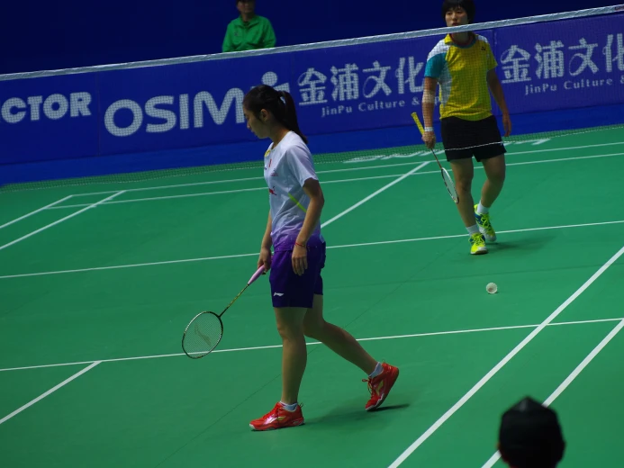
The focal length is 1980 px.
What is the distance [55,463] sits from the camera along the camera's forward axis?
12072 mm

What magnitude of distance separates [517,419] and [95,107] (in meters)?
25.4

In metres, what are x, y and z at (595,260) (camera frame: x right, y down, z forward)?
(2.52, 0.24, 17.66)

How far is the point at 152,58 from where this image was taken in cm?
4128

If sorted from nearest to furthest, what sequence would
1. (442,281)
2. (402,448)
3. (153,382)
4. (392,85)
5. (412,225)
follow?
(402,448)
(153,382)
(442,281)
(412,225)
(392,85)

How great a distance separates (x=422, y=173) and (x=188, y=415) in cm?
1438

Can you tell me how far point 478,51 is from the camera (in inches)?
725

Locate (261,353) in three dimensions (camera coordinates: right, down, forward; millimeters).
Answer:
(-385, 911, 15142)

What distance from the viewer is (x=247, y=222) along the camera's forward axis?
24.0 m

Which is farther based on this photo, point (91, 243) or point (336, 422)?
point (91, 243)

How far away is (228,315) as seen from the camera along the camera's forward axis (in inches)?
682

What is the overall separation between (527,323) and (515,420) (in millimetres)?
9596

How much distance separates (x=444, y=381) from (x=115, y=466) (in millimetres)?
2443

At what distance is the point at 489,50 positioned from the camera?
1861 cm

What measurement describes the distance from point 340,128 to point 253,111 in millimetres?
17793

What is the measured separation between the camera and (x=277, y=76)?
29.9 metres

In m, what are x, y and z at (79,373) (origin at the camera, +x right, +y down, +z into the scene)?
(-1.79, 1.08, 15.26)

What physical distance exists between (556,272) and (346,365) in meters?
3.59

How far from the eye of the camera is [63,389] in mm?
14652

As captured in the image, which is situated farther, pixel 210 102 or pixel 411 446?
pixel 210 102

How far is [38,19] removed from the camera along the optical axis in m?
41.8

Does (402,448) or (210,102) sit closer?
(402,448)

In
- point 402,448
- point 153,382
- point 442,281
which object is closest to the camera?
point 402,448
